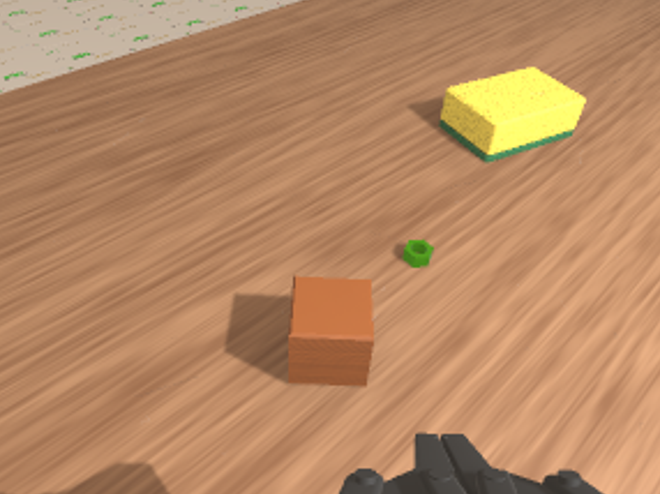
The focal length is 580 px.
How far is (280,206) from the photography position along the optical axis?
0.389 m

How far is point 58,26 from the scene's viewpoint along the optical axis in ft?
8.182

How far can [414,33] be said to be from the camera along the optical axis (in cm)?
61.5

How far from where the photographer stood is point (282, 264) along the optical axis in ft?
1.141

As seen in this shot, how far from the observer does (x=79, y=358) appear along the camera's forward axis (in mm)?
289

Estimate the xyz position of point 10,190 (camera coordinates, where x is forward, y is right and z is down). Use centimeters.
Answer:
(38.6, -21.0, -3.6)

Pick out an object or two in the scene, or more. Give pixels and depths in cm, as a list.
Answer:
- sponge (511, 114): 42.9 cm
- cube (331, 331): 26.1 cm
- nut (418, 252): 36.1 cm

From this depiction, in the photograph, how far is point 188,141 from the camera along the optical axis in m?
0.441

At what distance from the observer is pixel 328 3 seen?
66.3cm

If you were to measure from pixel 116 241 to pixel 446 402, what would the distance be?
0.715 ft

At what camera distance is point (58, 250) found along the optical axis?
1.137ft

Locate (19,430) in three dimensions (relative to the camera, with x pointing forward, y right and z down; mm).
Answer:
(258, -141, 84)

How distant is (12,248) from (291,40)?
34.8 centimetres

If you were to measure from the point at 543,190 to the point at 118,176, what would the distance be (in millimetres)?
301
